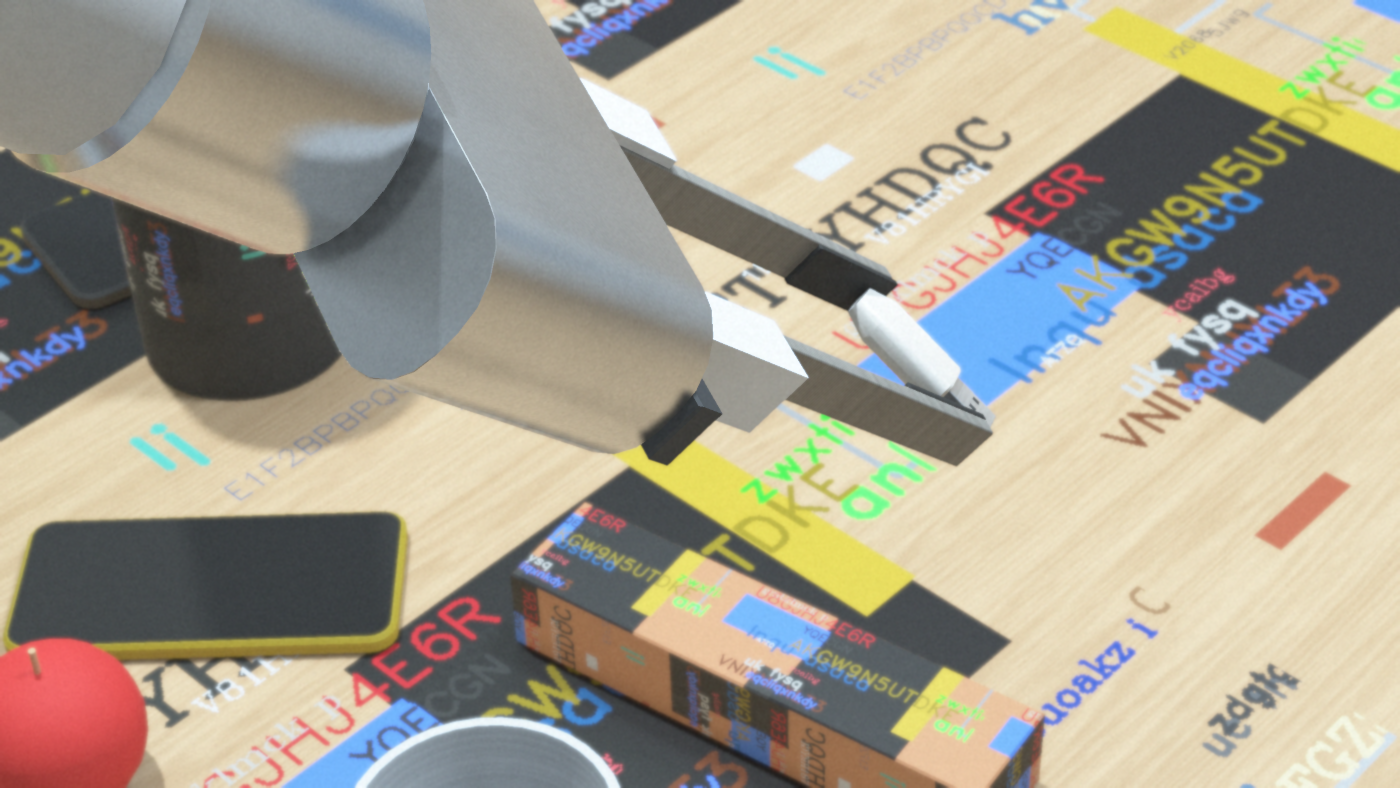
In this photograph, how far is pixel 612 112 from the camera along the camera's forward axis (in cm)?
47.4

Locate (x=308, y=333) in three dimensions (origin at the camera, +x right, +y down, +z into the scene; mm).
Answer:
(-160, -25, 1045)

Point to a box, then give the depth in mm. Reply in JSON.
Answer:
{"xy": [763, 666], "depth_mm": 883}

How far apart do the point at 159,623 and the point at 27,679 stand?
92 mm

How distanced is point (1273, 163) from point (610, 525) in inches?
15.60

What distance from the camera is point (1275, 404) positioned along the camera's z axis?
40.68 inches

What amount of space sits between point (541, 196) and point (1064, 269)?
73.7 centimetres

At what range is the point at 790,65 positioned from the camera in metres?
1.229

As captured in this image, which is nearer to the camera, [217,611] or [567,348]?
[567,348]

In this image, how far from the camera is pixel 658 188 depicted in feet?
1.588

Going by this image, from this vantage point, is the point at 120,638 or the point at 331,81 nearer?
the point at 331,81

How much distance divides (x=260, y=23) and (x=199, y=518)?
0.651 m

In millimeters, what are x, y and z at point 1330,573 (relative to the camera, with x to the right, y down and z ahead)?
(236, 67, 960)

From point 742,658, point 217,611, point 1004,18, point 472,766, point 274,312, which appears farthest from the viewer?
point 1004,18

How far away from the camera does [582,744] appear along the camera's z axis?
779 mm

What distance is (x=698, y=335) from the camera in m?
0.407

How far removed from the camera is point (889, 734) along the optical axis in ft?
2.814

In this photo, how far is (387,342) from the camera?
0.380 m
